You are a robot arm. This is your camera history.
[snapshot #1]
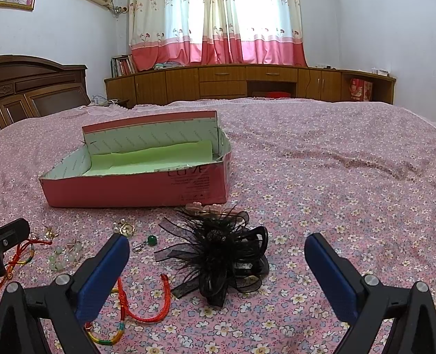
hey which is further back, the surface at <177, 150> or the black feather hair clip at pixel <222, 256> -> The surface at <177, 150>.
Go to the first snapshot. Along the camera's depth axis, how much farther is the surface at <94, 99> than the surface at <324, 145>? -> 134.2 centimetres.
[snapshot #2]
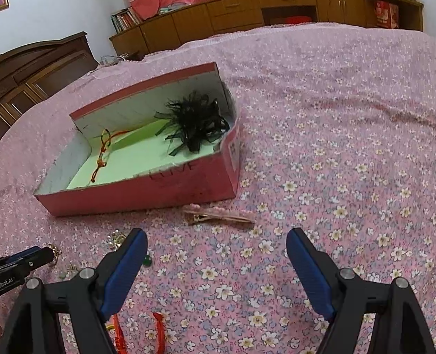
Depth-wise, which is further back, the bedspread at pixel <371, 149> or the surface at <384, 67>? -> The surface at <384, 67>.
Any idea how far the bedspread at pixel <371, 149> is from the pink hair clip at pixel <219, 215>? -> 16.6 centimetres.
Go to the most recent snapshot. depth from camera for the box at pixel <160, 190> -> 18.2 centimetres.
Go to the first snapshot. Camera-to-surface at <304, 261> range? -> 16.8 centimetres.
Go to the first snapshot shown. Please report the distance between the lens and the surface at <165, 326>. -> 12.1 centimetres.
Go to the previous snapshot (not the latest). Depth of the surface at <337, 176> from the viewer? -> 27.9 centimetres.
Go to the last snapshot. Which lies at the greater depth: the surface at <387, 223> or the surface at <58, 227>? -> The surface at <58, 227>.
